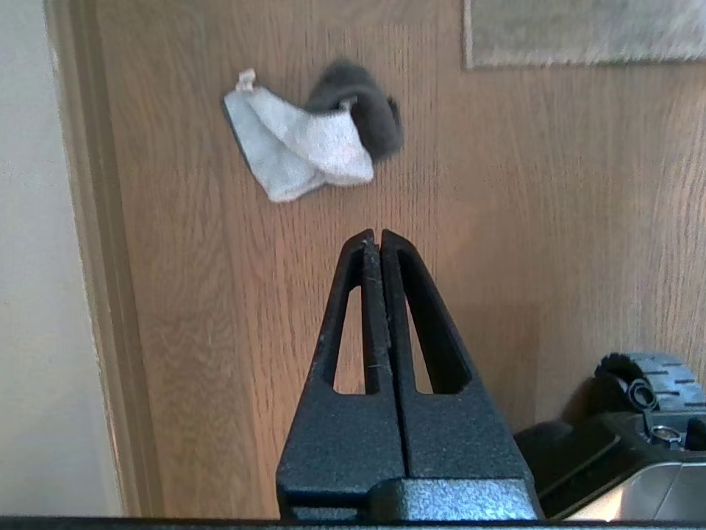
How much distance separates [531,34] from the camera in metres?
0.53

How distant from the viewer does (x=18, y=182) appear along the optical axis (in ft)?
1.30

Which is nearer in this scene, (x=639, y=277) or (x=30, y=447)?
(x=30, y=447)

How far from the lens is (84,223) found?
48.9cm

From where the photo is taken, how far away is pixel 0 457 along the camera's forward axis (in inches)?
14.71

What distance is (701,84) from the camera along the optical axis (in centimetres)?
55.0

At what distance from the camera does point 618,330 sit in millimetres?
607

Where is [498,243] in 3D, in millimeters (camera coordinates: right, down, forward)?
(174, -25, 582)

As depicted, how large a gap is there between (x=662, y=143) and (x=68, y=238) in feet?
2.16

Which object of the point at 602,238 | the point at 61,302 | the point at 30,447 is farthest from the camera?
the point at 602,238

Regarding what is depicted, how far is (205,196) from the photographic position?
1.833ft

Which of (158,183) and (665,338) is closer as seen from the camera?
(158,183)

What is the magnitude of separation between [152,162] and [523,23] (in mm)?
439

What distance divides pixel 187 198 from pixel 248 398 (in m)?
0.26

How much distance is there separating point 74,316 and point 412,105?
0.43 m

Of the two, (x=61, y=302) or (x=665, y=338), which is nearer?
(x=61, y=302)

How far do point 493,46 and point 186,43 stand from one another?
0.34 meters

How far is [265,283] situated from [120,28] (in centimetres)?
32.5

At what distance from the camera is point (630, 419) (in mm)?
431

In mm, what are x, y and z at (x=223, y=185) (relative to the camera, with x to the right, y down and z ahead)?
(-152, -92, 557)

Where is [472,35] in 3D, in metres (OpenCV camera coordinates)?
(0.129, -0.249, 0.527)

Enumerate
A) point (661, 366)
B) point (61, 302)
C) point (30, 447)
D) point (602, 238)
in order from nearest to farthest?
point (30, 447) → point (61, 302) → point (661, 366) → point (602, 238)

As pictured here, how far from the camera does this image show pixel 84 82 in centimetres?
48.8
